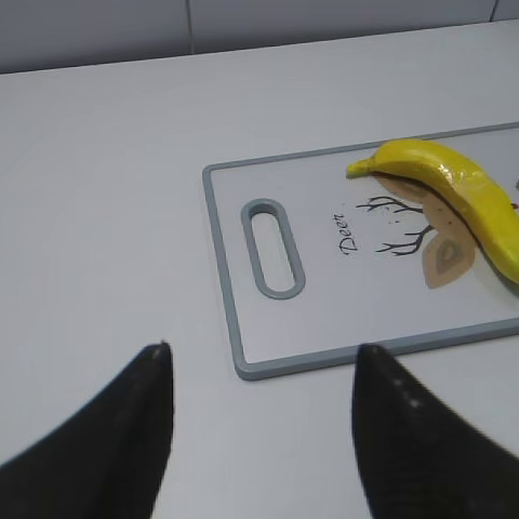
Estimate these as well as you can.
1. can u tell if the banana at 428,162 is left or right of gripper
Reply in plain English.
Right, as far as I can tell.
2. How far ahead along the tool axis is the banana at 428,162 from the TCP in inches? Reply in plain English.
About 14.2 inches, forward only.
